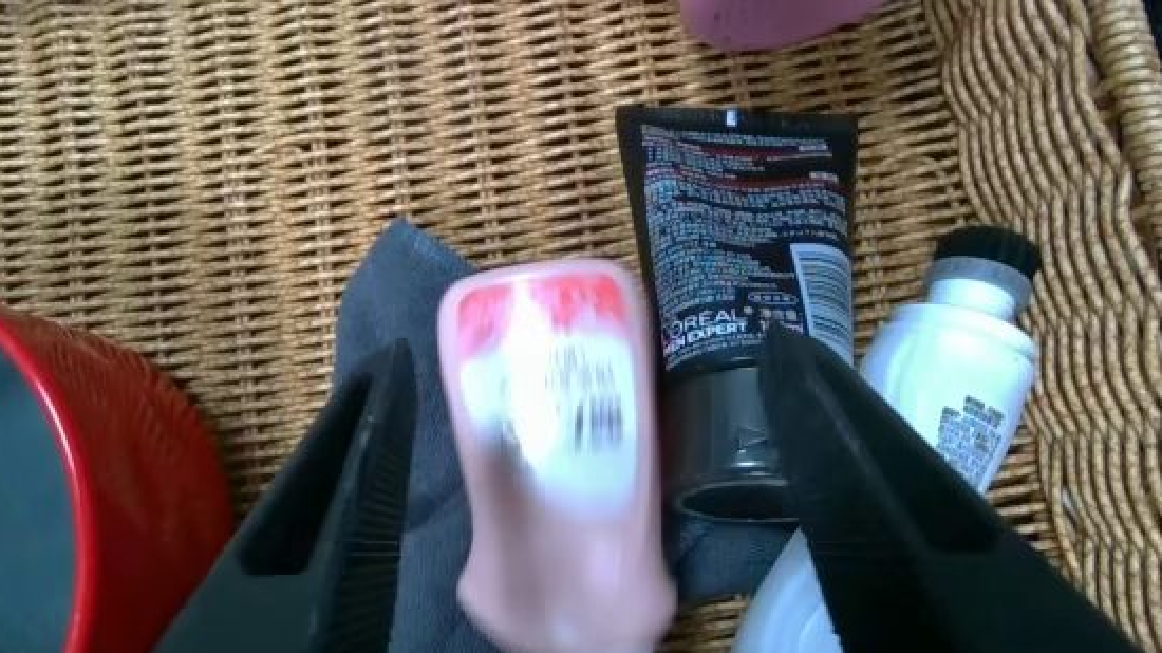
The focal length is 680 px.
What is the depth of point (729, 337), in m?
0.162
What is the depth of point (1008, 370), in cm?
17.1
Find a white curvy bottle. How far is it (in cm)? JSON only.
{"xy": [951, 360], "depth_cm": 17.2}
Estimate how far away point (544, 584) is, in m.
0.149
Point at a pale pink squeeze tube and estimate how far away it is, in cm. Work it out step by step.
Pixel: (567, 592)
Edge pixels: (472, 513), (658, 497)
Apparent size = sqrt((658 - 472)^2 + (513 - 497)^2) = 187 px
Physical size ≈ 4.1 cm
Depth = focal length * physical size / apparent size = 680 * 4.1 / 187 = 14.9 cm
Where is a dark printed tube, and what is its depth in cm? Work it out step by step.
Pixel: (740, 176)
Edge pixels: (729, 516), (737, 110)
Apparent size = sqrt((737 - 729)^2 + (516 - 110)^2) = 406 px
Physical size ≈ 10.9 cm
Depth = focal length * physical size / apparent size = 680 * 10.9 / 406 = 18.3 cm
